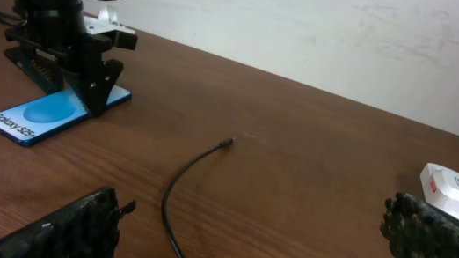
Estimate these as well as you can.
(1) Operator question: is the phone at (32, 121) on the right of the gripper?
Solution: No
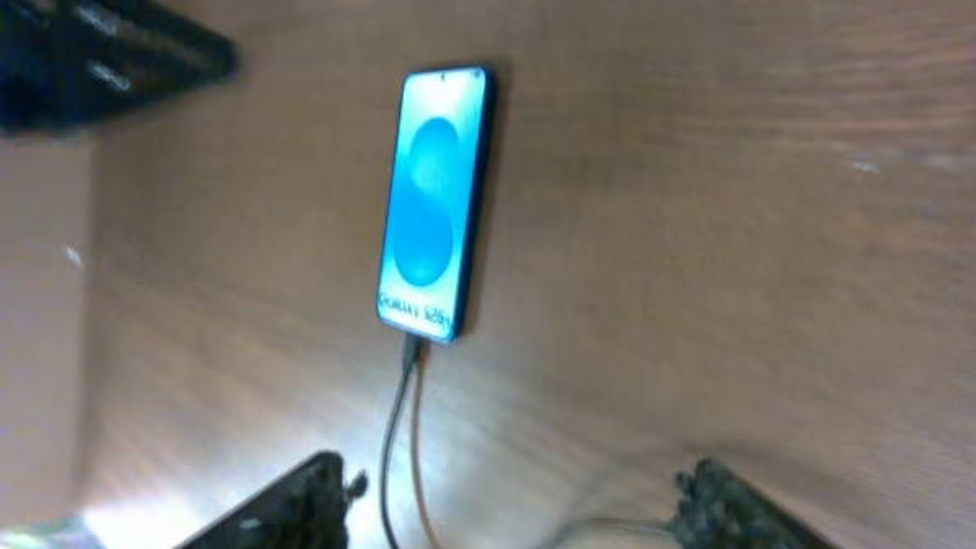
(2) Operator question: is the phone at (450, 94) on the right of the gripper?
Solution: No
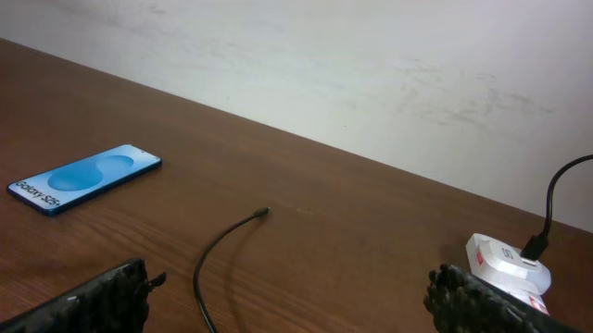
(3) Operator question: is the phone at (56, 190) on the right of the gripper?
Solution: No
